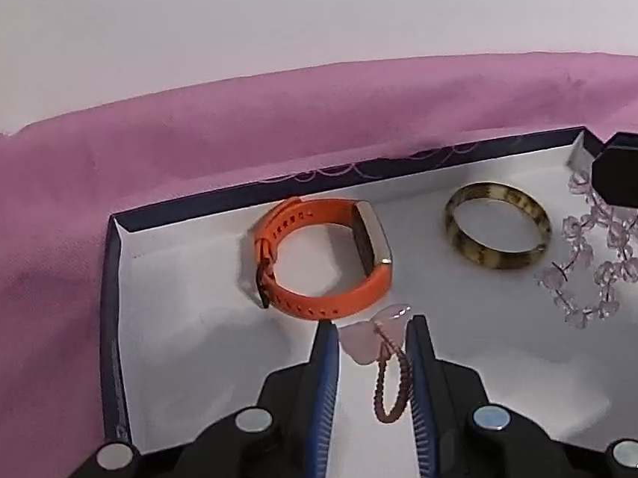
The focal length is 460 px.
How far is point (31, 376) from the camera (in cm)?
16.1
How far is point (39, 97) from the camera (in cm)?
23.7
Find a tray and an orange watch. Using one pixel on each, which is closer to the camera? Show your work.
Tray: at (188, 344), depth ≈ 18.5 cm
Orange watch: at (296, 213), depth ≈ 23.2 cm
Compare the depths: 18.5 < 23.2
Closer to the camera: tray
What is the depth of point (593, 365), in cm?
19.0
